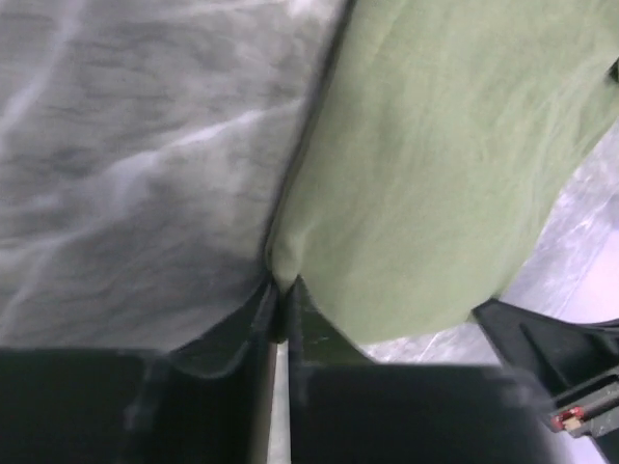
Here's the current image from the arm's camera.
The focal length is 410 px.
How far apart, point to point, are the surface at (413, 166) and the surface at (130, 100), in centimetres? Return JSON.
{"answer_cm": 11.2}
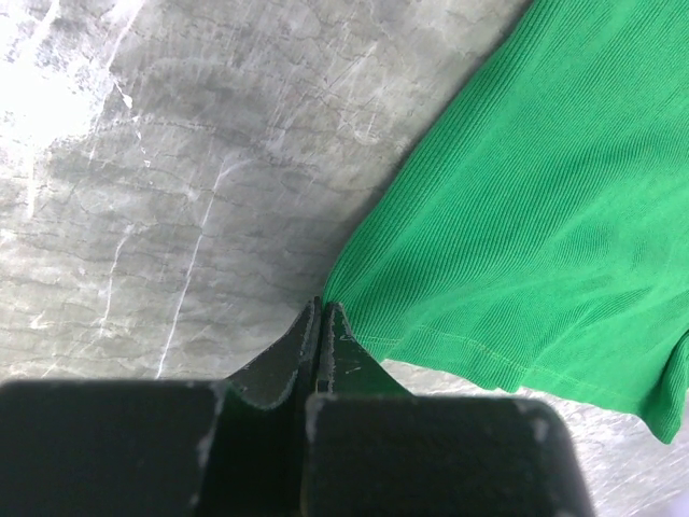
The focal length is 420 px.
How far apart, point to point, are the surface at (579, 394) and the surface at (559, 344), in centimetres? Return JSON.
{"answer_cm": 7.5}
